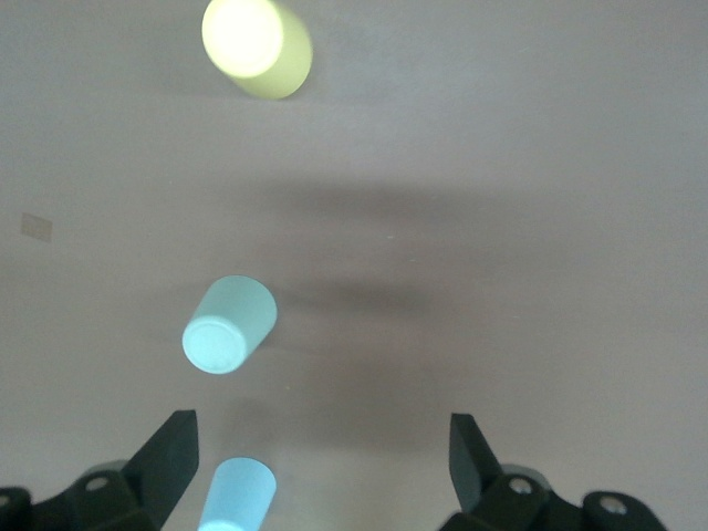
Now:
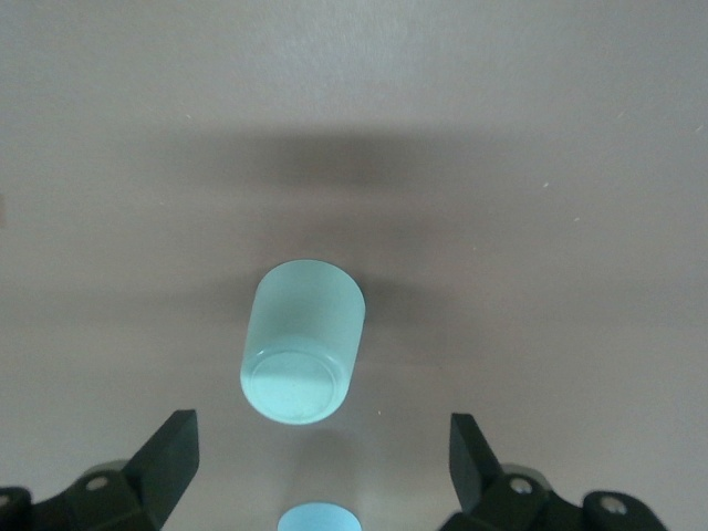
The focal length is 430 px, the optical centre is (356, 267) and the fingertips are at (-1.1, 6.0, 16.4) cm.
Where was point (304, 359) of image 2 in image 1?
[221, 330]
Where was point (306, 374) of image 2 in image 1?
[222, 340]
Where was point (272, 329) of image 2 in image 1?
[207, 310]
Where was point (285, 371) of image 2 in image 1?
[210, 335]
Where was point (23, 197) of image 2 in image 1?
[65, 223]
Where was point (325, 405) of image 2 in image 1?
[232, 362]
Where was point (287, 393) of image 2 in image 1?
[209, 349]
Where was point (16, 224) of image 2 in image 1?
[57, 239]
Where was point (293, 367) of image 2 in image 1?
[214, 334]
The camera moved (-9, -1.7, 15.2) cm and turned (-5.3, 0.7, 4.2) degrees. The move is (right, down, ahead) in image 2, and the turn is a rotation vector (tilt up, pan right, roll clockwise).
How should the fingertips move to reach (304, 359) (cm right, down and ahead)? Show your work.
Match in image 1: (221, 330)
Lens distortion: small
With the camera's turn undone = (221, 330) rotated by (5.3, -0.7, -4.2) degrees = (220, 300)
Shift in x = 220 − 304 = -84 px
Pixels from centre = 220 − 356 = -136 px
Depth = (focal length × move right − pixels from centre × move ahead) ÷ shift = (430 × (-9) − (-136) × 15.2) ÷ (-84) = (-3870 − (-2067.2)) ÷ (-84) = -1802.8 ÷ (-84) = 21.5 cm
Right of the camera = (x − centre x) × depth ÷ focal length = (304 − 356) × 21.5 ÷ 430 = -2.6 cm
Down from the camera = (y − centre y) × depth ÷ focal length = (359 − 267) × 21.5 ÷ 430 = 4.6 cm
Offset = (right, down, depth) − fingertips = (-2.6, 4.6, 21.5) − (-1.1, 6.0, 16.4) = (-1.5, -1.4, 5.1) cm
Between the fingers? no
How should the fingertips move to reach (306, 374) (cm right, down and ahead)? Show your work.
Match in image 1: (222, 340)
Lens distortion: small
With the camera's turn undone = (222, 340) rotated by (5.3, -0.7, -4.2) degrees = (222, 310)
Shift in x = 222 − 306 = -84 px
Pixels from centre = 222 − 356 = -134 px
Depth = (focal length × move right − pixels from centre × move ahead) ÷ shift = (430 × (-9) − (-134) × 15.2) ÷ (-84) = (-3870 − (-2036.8)) ÷ (-84) = -1833.2 ÷ (-84) = 21.8 cm
Right of the camera = (x − centre x) × depth ÷ focal length = (306 − 356) × 21.8 ÷ 430 = -2.5 cm
Down from the camera = (y − centre y) × depth ÷ focal length = (374 − 267) × 21.8 ÷ 430 = 5.4 cm
Offset = (right, down, depth) − fingertips = (-2.5, 5.4, 21.8) − (-1.1, 6.0, 16.4) = (-1.4, -0.6, 5.4) cm
Between the fingers? no
